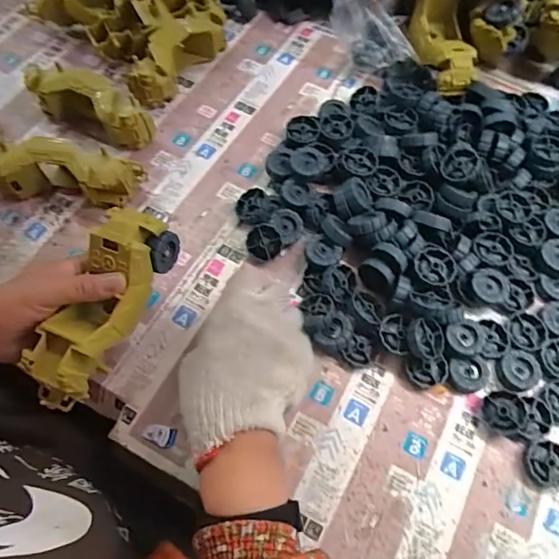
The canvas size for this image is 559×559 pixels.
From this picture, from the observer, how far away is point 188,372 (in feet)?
1.164

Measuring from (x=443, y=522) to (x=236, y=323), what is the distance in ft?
0.808

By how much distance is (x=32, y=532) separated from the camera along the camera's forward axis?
298 mm

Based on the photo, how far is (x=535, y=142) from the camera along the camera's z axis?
0.542m

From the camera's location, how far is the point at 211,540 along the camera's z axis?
0.990 feet

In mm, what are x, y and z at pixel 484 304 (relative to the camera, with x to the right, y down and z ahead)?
(209, 25, 481)

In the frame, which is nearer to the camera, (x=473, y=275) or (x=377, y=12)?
(x=473, y=275)

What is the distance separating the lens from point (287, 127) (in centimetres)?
57.2

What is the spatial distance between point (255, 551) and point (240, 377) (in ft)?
0.366

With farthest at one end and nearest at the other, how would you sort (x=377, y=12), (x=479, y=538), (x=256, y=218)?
(x=377, y=12), (x=256, y=218), (x=479, y=538)

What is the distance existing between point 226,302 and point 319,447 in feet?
0.526

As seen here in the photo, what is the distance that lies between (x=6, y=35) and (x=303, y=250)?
1.868 ft

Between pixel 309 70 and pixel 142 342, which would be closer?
pixel 142 342

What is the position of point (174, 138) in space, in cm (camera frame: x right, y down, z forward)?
(-13.1, -17.7, 59.3)

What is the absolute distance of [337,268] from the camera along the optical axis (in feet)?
1.576

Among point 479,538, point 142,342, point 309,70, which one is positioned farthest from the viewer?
point 309,70

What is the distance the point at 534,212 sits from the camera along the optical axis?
51.9cm

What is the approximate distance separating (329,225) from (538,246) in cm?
22.5

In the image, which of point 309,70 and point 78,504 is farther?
point 309,70

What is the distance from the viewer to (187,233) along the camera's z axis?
0.524m

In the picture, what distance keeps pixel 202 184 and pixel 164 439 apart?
28.9cm

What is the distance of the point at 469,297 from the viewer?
485mm

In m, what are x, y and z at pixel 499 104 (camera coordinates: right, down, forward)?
(0.259, -0.206, 0.559)
